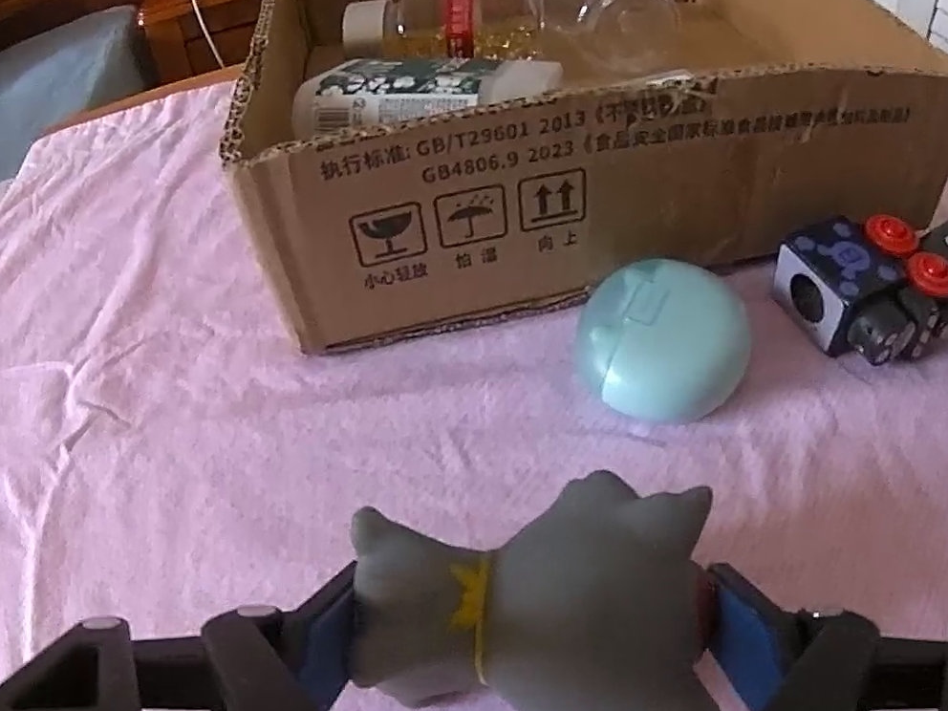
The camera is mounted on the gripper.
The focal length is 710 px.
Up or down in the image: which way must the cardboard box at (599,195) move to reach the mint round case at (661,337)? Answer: down
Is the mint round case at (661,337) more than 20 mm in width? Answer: yes
